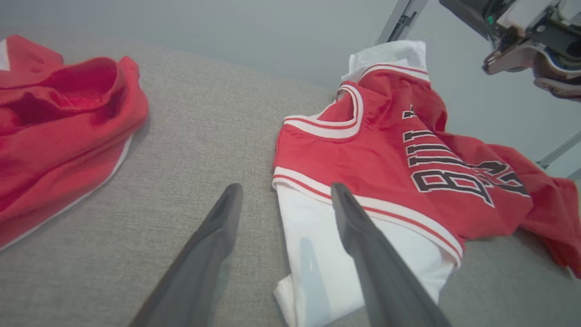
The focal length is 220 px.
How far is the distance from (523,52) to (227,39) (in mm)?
525

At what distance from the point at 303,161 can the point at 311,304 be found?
0.106 m

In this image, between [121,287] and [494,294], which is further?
[494,294]

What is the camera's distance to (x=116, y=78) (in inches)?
5.41

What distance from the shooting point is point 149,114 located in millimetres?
179

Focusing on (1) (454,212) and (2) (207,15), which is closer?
(1) (454,212)

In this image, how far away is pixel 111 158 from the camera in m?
0.133

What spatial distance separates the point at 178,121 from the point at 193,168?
0.175ft

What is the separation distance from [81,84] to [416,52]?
345 millimetres

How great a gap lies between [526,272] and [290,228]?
0.227 metres

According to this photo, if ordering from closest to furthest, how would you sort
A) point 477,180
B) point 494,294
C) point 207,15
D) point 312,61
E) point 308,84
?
point 494,294 → point 477,180 → point 308,84 → point 207,15 → point 312,61

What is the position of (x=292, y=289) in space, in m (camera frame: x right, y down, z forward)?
(0.001, 0.063, 0.121)

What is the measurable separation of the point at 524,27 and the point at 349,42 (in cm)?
43.5

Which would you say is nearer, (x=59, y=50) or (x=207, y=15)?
(x=59, y=50)

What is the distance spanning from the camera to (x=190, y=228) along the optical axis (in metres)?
0.130

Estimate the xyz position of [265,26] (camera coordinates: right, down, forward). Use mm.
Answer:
(-57, -339, 504)

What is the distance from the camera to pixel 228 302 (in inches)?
4.47

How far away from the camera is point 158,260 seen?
0.115 metres

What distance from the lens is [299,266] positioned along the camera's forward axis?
0.125m

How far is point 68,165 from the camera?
0.108 m

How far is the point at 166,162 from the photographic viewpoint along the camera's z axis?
0.153 m

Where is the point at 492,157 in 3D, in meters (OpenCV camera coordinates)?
(0.234, -0.019, 0.250)

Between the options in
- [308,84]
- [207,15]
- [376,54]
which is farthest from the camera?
[207,15]
